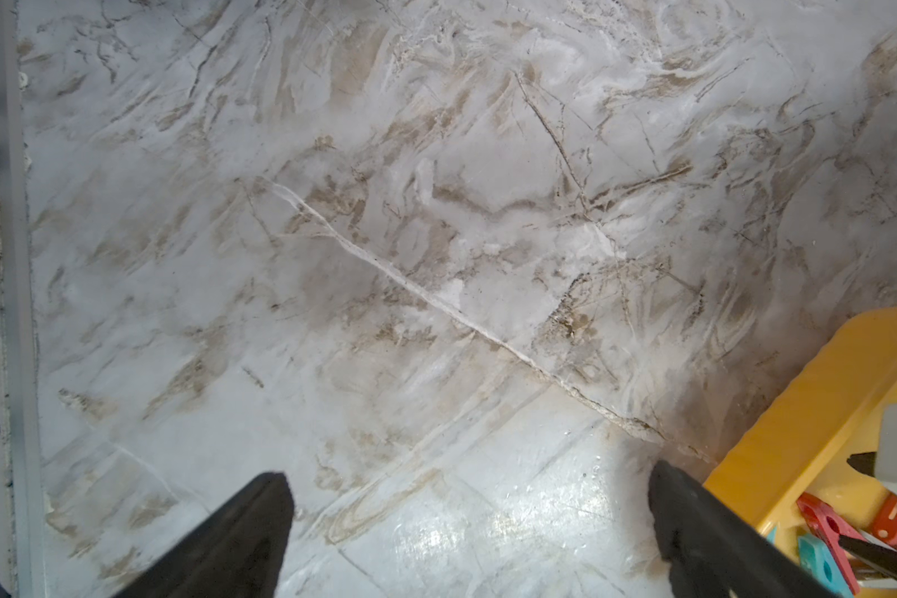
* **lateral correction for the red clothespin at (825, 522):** 215 millimeters right
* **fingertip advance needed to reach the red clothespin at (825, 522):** 78 millimeters
